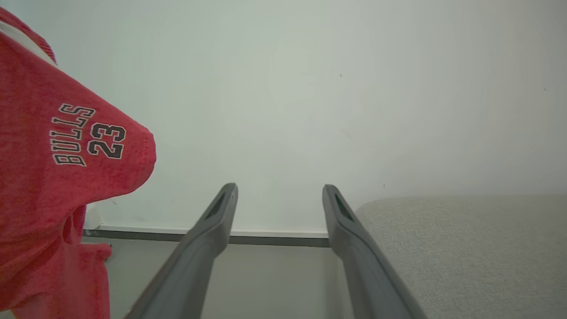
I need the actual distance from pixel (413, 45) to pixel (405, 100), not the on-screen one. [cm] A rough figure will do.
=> 14 cm
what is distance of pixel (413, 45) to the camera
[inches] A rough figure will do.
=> 21 in
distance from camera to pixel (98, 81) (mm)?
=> 687 mm
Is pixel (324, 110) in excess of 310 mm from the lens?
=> yep
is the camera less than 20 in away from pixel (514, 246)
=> yep
